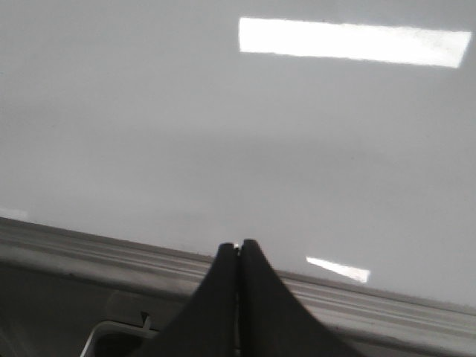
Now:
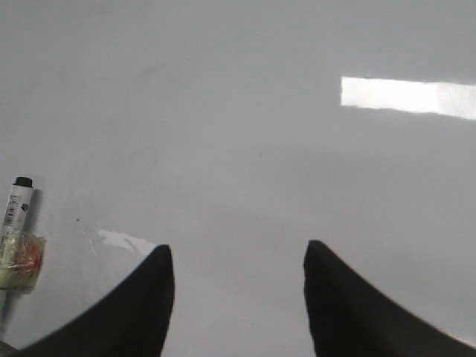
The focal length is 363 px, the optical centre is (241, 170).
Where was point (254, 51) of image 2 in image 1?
out of view
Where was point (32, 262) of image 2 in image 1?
out of view
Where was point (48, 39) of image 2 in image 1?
out of view
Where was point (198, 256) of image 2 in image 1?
out of view
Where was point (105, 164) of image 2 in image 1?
out of view
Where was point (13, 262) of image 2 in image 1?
out of view
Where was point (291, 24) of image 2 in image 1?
out of view
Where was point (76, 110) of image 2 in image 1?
out of view
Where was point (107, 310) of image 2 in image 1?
on the gripper
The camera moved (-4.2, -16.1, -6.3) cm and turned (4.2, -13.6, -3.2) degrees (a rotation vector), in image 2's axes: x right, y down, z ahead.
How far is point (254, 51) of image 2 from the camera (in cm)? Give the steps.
Same point in image 1: out of view, so can't triangulate
Estimated depth ≈ 31.3 cm
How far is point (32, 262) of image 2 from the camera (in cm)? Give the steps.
Same point in image 1: out of view, so can't triangulate
Estimated depth ≈ 33.6 cm
